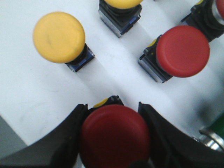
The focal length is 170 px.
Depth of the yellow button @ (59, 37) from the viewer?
about 12.7 centimeters
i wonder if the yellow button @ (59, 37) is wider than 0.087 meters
nope
